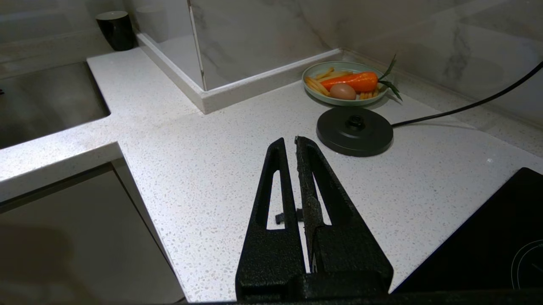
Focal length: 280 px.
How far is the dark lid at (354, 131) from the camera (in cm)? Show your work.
True size ≈ 14.1 cm
Opposite edges: (316, 131), (392, 131)
Size in the image = 392 - 316 = 76 px
Distance from the camera = focal length * true size / size in the image = 280 * 14.1 / 76 = 51.9 cm
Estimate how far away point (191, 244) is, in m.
0.36
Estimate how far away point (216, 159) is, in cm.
48.3
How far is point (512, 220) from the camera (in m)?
0.37
